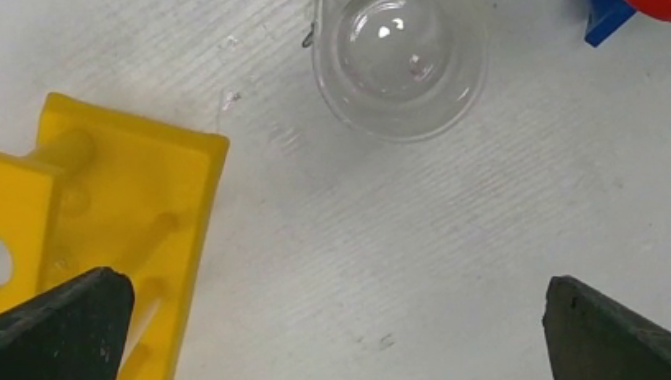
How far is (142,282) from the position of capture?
31.8 cm

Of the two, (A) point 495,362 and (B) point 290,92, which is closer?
(B) point 290,92

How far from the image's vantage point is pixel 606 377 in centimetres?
10.9

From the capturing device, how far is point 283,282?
0.33m

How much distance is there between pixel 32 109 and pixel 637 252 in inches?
10.83

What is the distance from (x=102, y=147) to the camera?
30.2 centimetres

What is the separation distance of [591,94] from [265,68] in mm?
138

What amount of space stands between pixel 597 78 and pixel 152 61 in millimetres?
188

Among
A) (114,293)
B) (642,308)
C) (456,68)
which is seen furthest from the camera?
(642,308)

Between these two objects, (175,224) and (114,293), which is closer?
(114,293)

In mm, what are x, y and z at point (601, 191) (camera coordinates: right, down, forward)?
(117, 1, 310)

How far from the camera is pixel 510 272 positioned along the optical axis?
32.2 cm

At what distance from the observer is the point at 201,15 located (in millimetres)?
298

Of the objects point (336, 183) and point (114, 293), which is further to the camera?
point (336, 183)

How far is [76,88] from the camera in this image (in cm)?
30.9

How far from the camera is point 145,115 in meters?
0.31

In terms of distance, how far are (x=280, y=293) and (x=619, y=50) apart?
0.598 feet

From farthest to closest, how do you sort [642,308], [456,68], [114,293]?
[642,308] > [456,68] > [114,293]

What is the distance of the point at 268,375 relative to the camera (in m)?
0.34

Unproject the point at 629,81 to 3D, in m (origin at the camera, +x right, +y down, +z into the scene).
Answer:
(0.124, -0.046, 0.297)

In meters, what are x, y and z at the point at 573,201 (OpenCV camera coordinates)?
(0.105, 0.005, 0.312)

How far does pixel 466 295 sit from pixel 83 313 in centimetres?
22.6

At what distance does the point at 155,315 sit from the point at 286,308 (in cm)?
6.0
